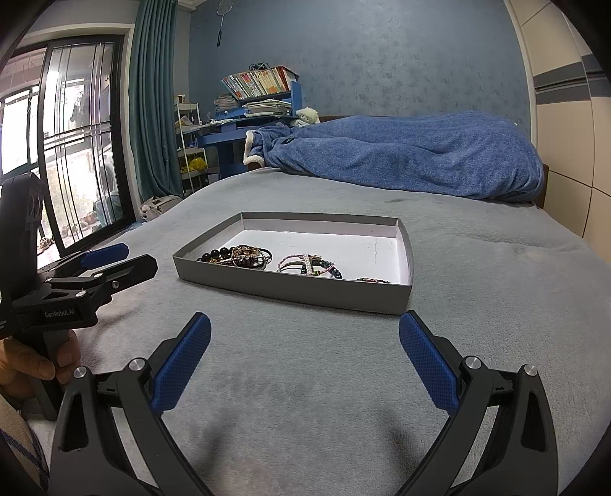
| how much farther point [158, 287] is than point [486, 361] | 136 millimeters |
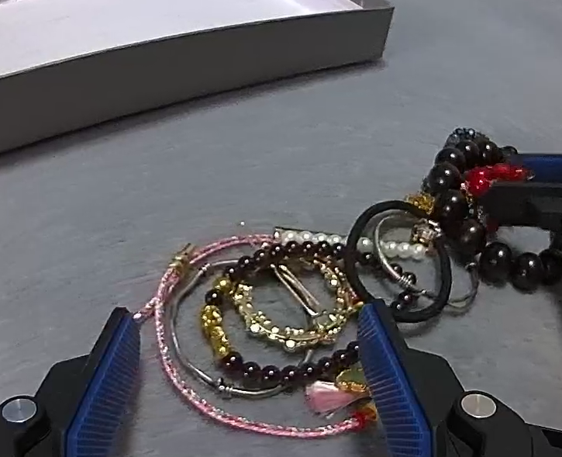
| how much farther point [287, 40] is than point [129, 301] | 83 millimeters |
